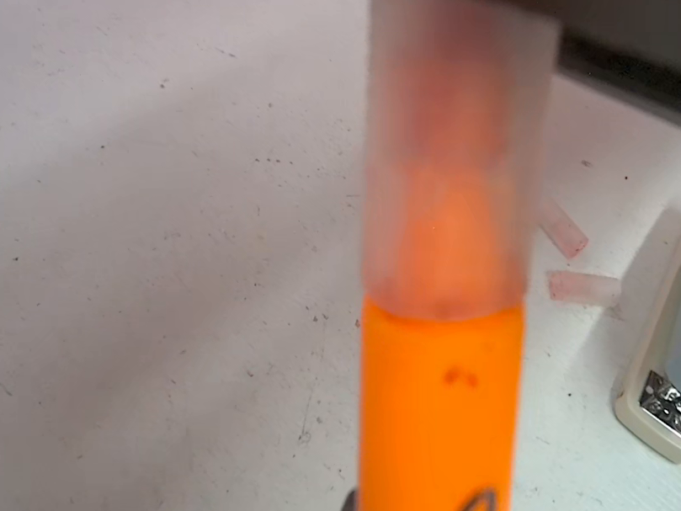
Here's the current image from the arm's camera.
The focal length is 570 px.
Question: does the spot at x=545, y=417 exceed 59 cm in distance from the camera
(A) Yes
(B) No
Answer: (B) No

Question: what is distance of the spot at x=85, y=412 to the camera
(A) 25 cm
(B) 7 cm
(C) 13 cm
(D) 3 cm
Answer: (A) 25 cm

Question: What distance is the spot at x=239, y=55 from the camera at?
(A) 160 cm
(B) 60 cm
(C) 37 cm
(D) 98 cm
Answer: (C) 37 cm

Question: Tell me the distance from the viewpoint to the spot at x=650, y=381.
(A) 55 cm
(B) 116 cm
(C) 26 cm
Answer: (C) 26 cm

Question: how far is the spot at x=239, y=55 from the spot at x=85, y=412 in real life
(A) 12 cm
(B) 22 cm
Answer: (B) 22 cm

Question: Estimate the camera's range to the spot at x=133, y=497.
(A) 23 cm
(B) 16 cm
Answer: (A) 23 cm

